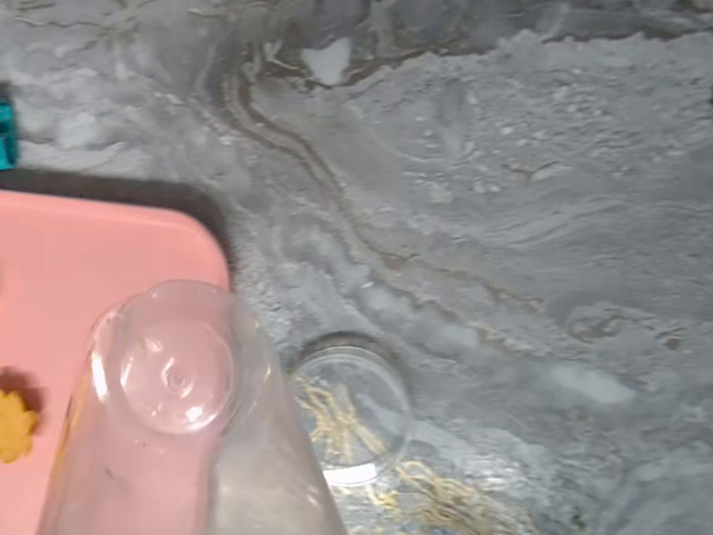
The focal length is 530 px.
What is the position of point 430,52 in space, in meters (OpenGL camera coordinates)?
(0.027, 0.086, -0.256)

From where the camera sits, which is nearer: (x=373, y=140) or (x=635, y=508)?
(x=373, y=140)

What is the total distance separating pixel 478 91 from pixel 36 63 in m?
0.215

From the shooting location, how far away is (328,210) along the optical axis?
26.3cm

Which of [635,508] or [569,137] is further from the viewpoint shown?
[635,508]

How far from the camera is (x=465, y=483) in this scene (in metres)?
0.281

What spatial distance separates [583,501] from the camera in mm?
282

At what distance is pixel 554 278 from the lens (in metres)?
0.269

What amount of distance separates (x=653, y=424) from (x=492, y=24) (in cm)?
17.6

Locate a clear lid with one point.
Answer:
[351,410]

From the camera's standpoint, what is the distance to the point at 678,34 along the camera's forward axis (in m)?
0.258

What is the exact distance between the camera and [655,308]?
0.888 feet

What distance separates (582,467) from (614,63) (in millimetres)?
163

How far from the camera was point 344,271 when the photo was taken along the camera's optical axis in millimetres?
267

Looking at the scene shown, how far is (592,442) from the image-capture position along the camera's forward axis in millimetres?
278

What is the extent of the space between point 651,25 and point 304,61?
13.4cm

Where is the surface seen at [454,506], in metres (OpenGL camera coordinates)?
(0.045, -0.111, -0.282)
